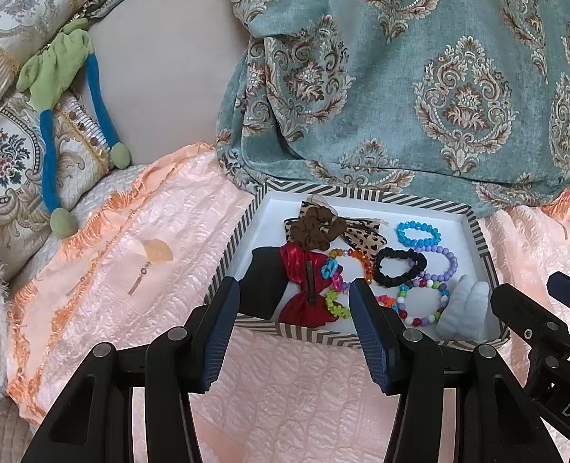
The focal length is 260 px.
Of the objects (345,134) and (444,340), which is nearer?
(444,340)

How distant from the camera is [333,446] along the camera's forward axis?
0.170 metres

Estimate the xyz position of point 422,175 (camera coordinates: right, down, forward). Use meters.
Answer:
(0.239, -0.096, 0.411)

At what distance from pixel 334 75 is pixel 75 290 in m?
0.550

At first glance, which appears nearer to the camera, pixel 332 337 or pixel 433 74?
pixel 332 337

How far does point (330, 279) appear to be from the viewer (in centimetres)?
28.8

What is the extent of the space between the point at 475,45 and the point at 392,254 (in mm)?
421

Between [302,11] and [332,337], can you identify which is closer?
[332,337]

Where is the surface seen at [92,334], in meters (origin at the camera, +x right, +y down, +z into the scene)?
(-0.247, 0.134, 0.254)

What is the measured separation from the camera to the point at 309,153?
0.470 metres

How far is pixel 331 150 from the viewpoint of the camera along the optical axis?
0.460m

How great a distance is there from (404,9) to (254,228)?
1.530 ft

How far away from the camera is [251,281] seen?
25.8cm

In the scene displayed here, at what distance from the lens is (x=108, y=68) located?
49.7 centimetres

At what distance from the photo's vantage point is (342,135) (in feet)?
1.470

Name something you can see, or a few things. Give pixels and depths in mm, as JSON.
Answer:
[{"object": "white tray", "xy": [474, 236], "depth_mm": 307}]

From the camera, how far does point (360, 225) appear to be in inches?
13.37

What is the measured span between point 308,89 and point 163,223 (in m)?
0.346
